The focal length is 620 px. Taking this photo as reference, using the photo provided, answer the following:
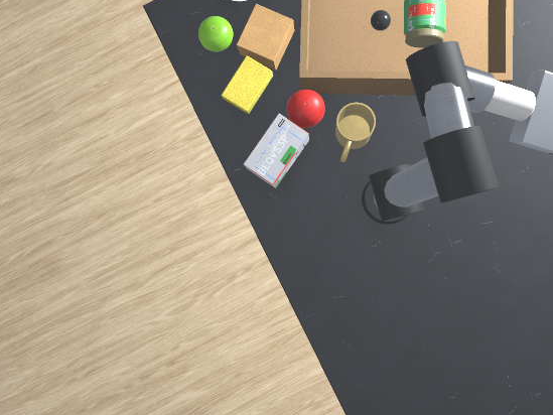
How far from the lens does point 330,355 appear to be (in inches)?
47.19

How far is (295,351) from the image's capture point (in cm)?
193.9

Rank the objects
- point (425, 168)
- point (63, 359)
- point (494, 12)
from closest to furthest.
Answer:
point (425, 168) → point (494, 12) → point (63, 359)

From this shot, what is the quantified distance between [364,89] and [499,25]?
27.3 cm

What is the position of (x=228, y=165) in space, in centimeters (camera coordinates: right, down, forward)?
(-9.7, -8.4, 123.5)

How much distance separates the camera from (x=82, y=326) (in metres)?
1.991

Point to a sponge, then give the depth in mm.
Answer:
[247, 85], 1208 mm

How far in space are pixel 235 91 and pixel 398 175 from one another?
16.01 inches

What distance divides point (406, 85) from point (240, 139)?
0.342 meters

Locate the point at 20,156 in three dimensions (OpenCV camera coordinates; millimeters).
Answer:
(-845, -168, 2039)

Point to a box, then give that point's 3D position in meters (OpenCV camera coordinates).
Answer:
(266, 36), at (-0.019, -0.329, 1.181)

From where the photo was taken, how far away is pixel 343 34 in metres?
1.232

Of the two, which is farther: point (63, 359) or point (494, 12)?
point (63, 359)

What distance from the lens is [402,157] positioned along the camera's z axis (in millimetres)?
1212

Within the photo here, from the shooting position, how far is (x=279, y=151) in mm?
1150

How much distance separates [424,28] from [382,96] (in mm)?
152

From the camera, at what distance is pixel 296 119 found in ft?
3.856

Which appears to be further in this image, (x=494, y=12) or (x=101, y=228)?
(x=101, y=228)

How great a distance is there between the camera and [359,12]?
1.233 metres
